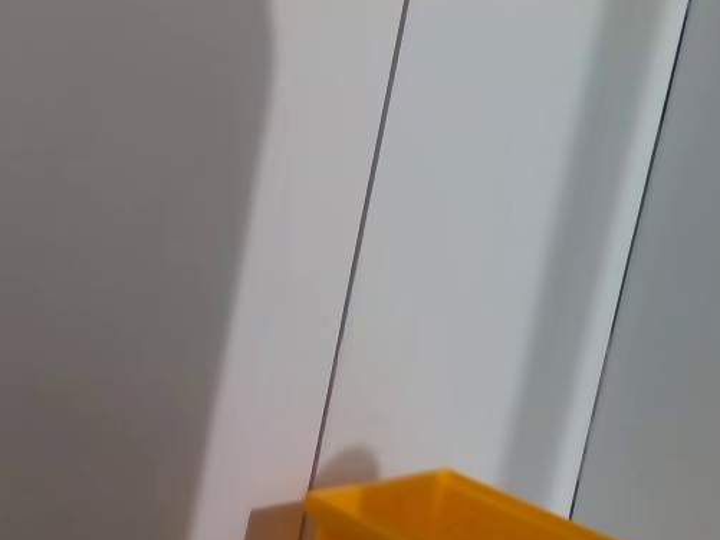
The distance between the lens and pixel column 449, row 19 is 46 cm.
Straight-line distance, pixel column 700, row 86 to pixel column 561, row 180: 18 cm.
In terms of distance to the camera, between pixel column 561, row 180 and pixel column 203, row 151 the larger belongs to pixel column 561, row 180.
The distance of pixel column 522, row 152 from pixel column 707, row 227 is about 23 cm.
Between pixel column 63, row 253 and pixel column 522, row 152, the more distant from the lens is pixel column 522, row 152.
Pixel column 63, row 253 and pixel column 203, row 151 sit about 7 cm from each other.
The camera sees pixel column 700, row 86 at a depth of 69 cm.
